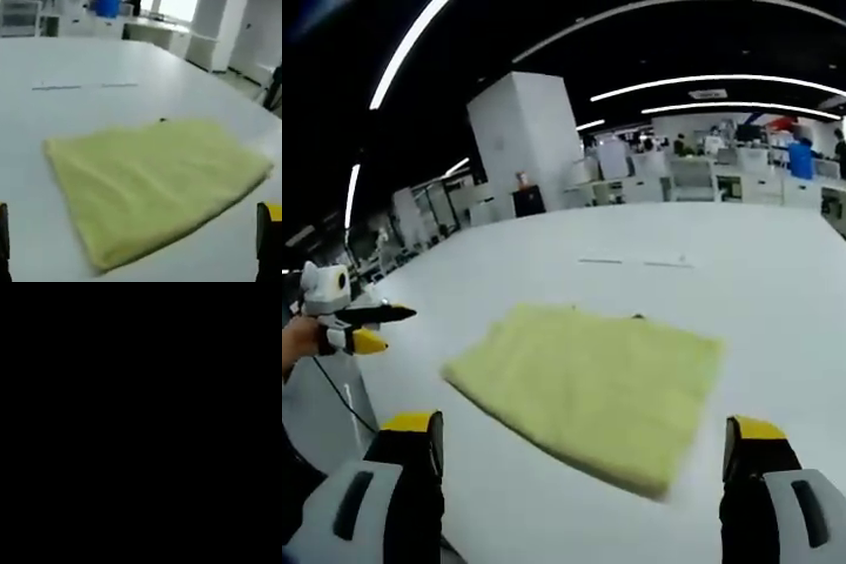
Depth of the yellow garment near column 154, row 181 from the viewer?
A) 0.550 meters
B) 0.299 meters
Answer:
B) 0.299 meters
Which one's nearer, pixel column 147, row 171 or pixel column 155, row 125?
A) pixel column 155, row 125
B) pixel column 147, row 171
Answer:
B) pixel column 147, row 171
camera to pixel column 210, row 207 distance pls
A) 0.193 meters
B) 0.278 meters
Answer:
B) 0.278 meters
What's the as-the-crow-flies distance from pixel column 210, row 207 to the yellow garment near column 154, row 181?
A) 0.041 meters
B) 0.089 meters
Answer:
B) 0.089 meters
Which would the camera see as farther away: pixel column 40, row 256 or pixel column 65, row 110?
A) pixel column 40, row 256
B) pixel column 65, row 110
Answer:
B) pixel column 65, row 110
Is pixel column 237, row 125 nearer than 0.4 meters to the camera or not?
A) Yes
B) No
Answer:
B) No
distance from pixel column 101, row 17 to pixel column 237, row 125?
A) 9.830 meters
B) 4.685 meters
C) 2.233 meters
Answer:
C) 2.233 meters
